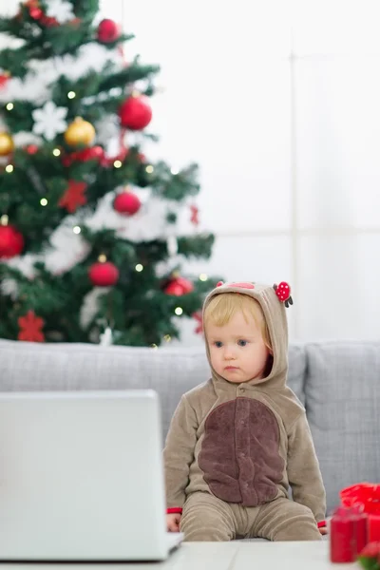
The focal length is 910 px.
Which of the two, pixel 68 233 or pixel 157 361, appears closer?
pixel 157 361

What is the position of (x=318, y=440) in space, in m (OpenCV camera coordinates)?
(0.34, 0.41, 2.39)

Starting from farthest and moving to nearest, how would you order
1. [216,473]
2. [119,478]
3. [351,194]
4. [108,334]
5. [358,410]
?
[351,194], [108,334], [358,410], [216,473], [119,478]

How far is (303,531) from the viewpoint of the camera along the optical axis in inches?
75.1

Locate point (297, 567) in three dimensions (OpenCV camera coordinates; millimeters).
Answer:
(136, 355, 1142)

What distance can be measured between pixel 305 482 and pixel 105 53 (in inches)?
82.8

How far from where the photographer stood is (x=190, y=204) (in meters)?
3.81

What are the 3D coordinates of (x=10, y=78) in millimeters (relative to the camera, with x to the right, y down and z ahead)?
(-684, -790, 3471)

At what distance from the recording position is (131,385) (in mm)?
2453

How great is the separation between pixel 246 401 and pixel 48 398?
1.04m

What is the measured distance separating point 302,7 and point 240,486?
9.22 ft

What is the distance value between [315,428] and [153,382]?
0.45 m

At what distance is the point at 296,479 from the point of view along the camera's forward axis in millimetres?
2094

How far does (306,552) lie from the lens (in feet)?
4.10

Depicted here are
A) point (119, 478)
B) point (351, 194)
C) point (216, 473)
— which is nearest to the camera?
point (119, 478)

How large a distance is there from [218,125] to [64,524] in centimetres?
330

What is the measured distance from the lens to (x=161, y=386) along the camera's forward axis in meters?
2.43

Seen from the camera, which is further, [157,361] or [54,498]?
[157,361]

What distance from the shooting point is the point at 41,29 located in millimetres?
3502

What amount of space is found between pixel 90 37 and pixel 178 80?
0.90 meters

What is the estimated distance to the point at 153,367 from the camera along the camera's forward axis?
2471 millimetres

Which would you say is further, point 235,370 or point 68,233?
point 68,233

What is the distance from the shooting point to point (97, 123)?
3.52 metres
